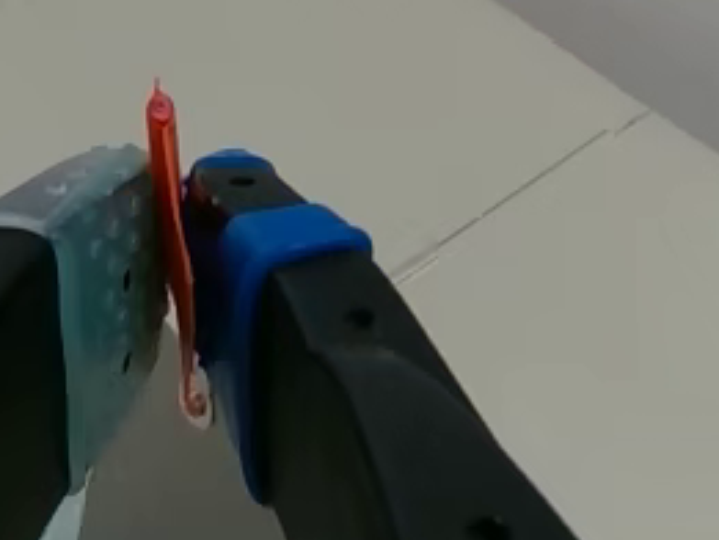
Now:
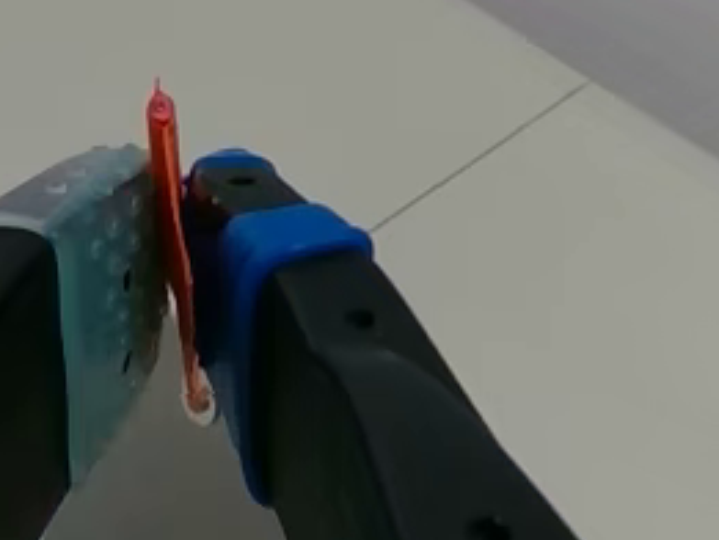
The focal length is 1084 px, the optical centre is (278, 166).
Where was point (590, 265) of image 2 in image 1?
[641, 290]
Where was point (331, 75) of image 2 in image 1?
[389, 94]
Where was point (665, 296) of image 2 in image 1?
[714, 322]
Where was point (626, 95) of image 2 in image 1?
[677, 114]
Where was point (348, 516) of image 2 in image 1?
on the gripper
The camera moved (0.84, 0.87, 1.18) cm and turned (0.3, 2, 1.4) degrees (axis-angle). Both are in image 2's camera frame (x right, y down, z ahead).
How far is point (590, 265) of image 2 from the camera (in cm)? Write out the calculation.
In image 1: (641, 290)
Lens distortion: small
With the camera's turn undone = (641, 290) rotated by (-0.3, -2, -1.4) degrees = (603, 286)
Disparity in y = 286 - 265 = 21 px
Pixels from centre = 286 - 166 = 120 px
Depth = (focal length * move down - pixels from centre * move ahead) / disparity = (1084 * 0.87 - 120 * 1.18) / 21 = (943.08 - 141.6) / 21 = 801.48 / 21 = 38.2 cm
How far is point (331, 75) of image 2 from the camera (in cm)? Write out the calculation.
In image 1: (389, 94)
Lens distortion: small
With the camera's turn undone = (389, 94) rotated by (-0.3, -2, -1.4) degrees = (349, 98)
Disparity in y = 98 - 75 = 23 px
Pixels from centre = 98 - 166 = -68 px
Depth = (focal length * move down - pixels from centre * move ahead) / disparity = (1084 * 0.87 - (-68) * 1.18) / 23 = (943.08 - (-80.24)) / 23 = 1023.32 / 23 = 44.5 cm
